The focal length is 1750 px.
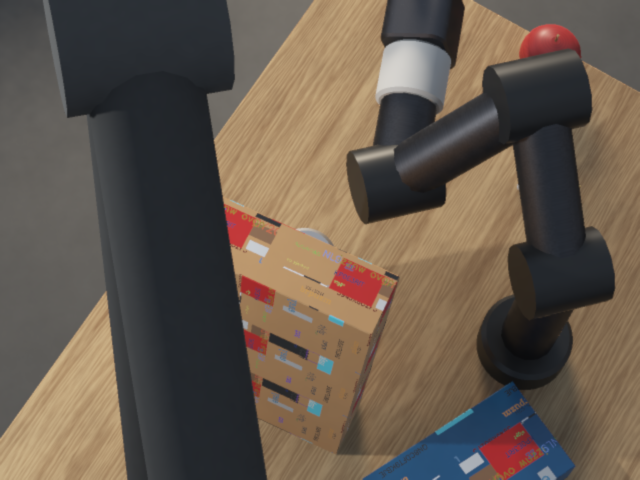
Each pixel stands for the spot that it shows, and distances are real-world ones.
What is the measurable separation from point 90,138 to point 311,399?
0.603 meters

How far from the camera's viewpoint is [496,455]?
1.525 m

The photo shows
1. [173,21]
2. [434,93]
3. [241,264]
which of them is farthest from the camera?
[434,93]

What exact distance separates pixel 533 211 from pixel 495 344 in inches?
7.70

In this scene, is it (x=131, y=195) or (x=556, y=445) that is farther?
(x=556, y=445)

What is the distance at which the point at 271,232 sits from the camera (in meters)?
1.308

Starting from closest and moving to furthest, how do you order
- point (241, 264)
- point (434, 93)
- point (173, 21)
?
point (173, 21) < point (241, 264) < point (434, 93)

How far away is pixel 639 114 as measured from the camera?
1.718 meters

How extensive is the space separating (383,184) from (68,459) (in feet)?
1.208

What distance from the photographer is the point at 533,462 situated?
60.05 inches

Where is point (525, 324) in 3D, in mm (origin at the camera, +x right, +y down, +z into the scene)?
(176, 72, 1504)

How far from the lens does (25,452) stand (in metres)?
1.531

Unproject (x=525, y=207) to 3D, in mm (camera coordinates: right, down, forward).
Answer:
(166, -26, 1420)

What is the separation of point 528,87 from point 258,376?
330 mm

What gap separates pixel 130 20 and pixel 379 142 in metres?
0.706

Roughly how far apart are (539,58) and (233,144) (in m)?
0.382

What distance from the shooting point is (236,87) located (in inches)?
97.03

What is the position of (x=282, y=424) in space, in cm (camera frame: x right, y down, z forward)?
(-3.3, 16.2, 154.4)

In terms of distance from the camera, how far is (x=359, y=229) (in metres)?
1.644

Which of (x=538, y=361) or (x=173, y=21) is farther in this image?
(x=538, y=361)

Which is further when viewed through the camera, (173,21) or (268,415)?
(268,415)

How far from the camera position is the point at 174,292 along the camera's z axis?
0.814 m

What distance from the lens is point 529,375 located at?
156.1 centimetres
